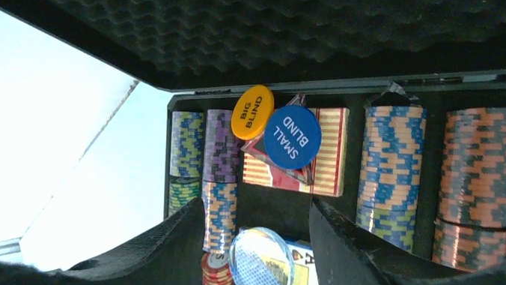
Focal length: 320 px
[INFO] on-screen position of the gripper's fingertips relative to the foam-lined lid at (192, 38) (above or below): below
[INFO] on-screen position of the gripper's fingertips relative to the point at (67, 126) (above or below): below
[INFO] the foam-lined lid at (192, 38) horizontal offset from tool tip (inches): left 2.1
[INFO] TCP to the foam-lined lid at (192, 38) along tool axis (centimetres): 17.1
